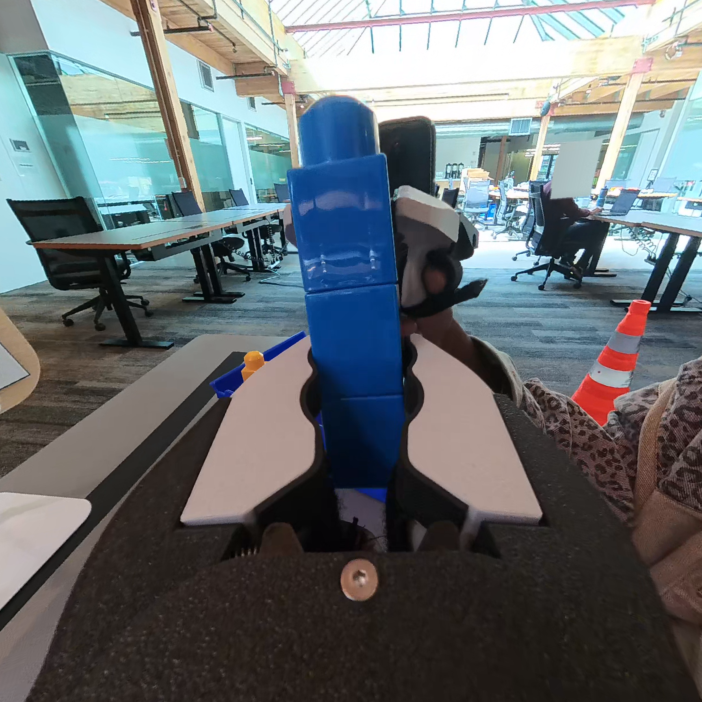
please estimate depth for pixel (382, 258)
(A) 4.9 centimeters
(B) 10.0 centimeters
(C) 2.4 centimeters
(B) 10.0 centimeters
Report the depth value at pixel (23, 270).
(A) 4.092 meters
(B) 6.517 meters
(A) 4.092 meters
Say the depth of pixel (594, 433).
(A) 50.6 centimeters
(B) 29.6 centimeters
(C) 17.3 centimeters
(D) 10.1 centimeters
(B) 29.6 centimeters
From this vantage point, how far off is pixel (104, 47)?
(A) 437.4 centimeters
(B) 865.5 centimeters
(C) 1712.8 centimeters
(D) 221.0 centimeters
(A) 437.4 centimeters
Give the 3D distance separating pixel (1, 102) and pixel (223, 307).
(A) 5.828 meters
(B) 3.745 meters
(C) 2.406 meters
(B) 3.745 meters
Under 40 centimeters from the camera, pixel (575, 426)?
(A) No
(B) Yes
(B) Yes
